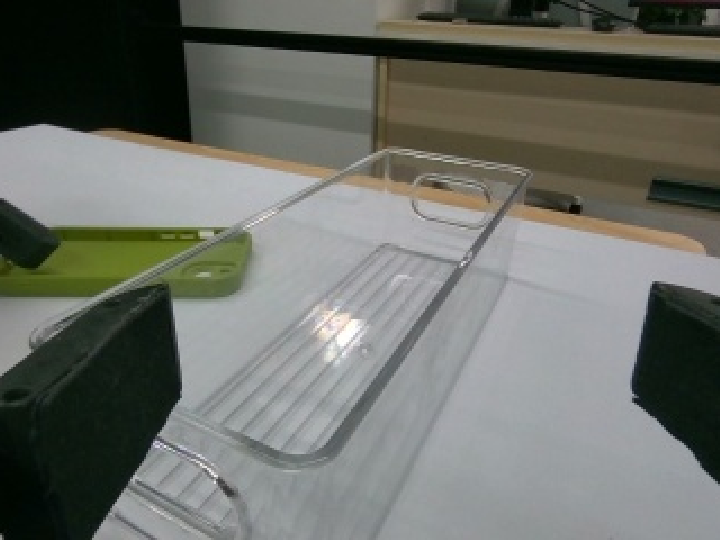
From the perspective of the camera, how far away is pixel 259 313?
0.24 m

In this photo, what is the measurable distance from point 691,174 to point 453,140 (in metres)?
0.63

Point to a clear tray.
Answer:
[361, 304]

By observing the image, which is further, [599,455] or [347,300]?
[347,300]

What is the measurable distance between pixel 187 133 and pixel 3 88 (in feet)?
1.79

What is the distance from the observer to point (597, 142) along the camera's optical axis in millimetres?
1291

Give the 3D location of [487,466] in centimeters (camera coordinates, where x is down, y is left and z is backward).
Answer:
(7.7, -5.0, -19.0)

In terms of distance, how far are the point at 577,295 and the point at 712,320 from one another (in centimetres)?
25.3

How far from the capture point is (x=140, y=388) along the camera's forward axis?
7.9 cm

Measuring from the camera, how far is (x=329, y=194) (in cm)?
27.7

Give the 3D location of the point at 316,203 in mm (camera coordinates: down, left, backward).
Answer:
(-36, 24, -266)

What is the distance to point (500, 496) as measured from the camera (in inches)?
7.02

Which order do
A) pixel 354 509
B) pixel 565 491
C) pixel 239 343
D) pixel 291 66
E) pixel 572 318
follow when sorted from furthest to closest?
pixel 291 66 → pixel 572 318 → pixel 239 343 → pixel 565 491 → pixel 354 509

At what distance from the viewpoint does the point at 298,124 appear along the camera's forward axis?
5.467 feet

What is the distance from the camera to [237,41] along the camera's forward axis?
1312 millimetres

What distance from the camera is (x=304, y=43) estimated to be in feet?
3.99

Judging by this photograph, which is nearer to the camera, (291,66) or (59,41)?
(59,41)

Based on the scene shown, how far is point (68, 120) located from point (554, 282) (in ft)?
4.88
